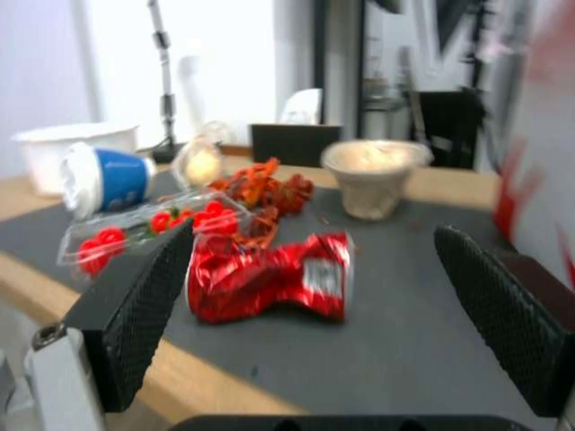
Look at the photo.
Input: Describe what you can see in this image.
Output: A gripper with two black fingers is open around a crumpled shiny red can on a dark tabletop, with a clear package of red tomato-like items, a blue and white container, an orange-red leafy item and a pale bowl behind it.
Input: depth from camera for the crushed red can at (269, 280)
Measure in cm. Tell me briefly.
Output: Estimated at 24.2 cm.
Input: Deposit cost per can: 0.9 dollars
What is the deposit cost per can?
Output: 0.9 dollars
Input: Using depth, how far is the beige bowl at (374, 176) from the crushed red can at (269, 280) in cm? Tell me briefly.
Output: It's about 20.1 cm.
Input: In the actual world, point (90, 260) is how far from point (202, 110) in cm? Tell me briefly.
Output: About 76.9 cm.
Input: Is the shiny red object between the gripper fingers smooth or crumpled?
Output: It is crumpled and dented.
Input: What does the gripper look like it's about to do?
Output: It seems to be about to pick up the shiny red object in front of it.
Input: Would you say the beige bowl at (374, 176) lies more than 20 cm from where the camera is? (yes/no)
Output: yes
